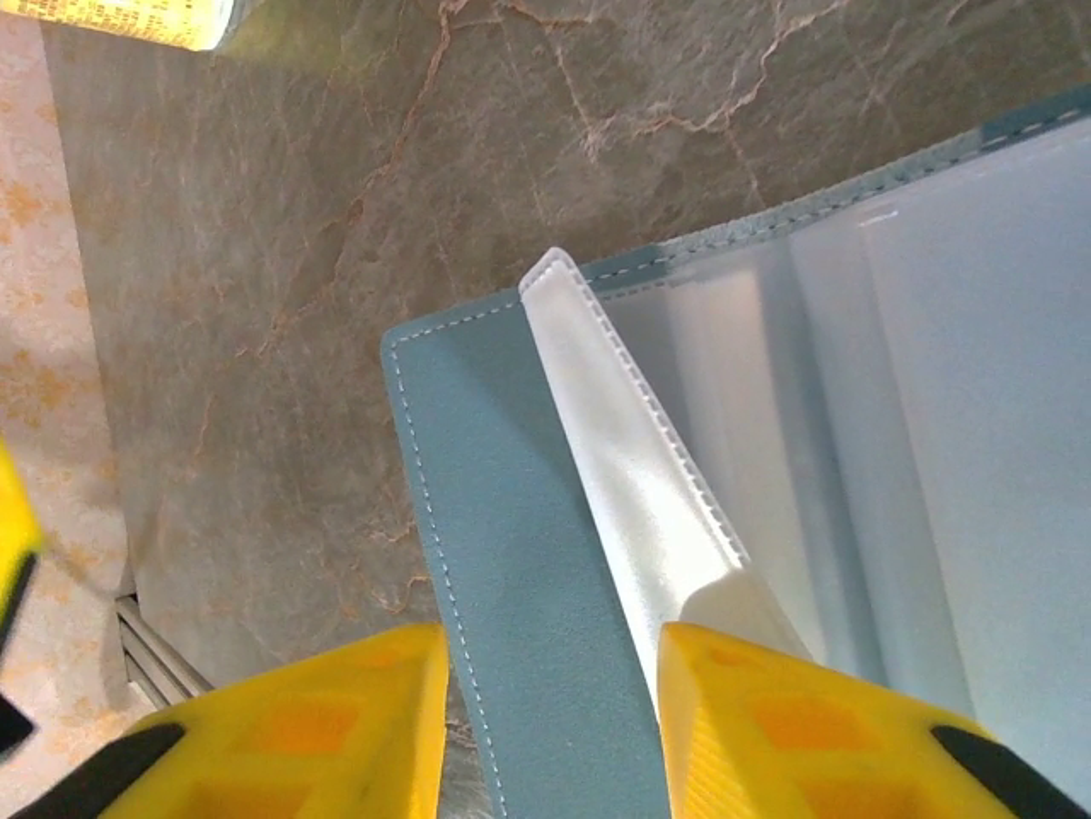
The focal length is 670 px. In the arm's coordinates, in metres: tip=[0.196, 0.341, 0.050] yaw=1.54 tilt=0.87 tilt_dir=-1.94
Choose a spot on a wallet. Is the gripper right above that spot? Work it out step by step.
Wallet: pixel (854, 359)
Going straight down, the gripper lands at: (632, 615)
Error right in the picture: about 0.024 m
Error up in the picture: about 0.041 m
Picture right, in the arm's axes = (cos(yaw), sin(yaw)) = (cos(1.54), sin(1.54)) = (0.031, 1.000)
Picture up, in the arm's axes = (-sin(yaw), cos(yaw)) = (-1.000, 0.031)
Move = error right * picture right + error up * picture up = 0.024 * (0.031, 1.000) + 0.041 * (-1.000, 0.031) = (-0.040, 0.025) m
Goal = tip + move = (0.196, 0.341) + (-0.040, 0.025) = (0.156, 0.366) m
Length of the move = sqrt((-0.040)^2 + 0.025^2) = 0.047 m
Lined up (within 0.02 m)? 0.047 >= 0.02, so no
